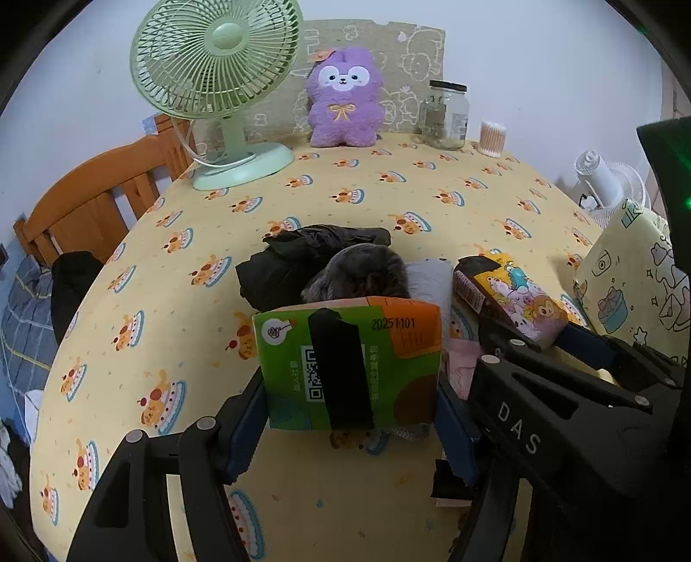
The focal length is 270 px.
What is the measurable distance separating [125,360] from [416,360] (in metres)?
0.19

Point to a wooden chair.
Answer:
[95, 199]

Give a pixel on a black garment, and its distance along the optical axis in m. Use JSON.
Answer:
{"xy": [302, 255], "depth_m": 0.136}

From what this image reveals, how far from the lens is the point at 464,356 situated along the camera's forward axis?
0.13m

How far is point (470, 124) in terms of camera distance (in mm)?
478

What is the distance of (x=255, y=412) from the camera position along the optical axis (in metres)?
0.09

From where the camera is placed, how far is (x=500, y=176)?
34.0 centimetres

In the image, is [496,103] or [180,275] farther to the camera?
[496,103]

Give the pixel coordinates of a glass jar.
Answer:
(445, 115)

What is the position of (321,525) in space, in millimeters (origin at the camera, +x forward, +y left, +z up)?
(85, 12, -98)

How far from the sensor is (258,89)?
0.781 ft

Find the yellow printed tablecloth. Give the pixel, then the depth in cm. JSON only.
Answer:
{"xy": [302, 203], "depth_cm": 26.8}

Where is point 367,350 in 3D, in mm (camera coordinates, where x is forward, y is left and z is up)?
(95, -7, -17)

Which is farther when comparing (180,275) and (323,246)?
(180,275)

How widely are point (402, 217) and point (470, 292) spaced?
0.12m

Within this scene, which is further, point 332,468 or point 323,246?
point 323,246

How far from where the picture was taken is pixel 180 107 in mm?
195

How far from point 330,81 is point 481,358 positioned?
489mm

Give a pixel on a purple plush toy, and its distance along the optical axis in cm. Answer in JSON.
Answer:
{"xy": [343, 100], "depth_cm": 35.7}

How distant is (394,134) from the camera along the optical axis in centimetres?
48.1

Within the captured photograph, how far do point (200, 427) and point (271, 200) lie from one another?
0.866ft

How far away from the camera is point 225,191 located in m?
0.31

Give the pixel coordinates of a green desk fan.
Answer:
(216, 78)
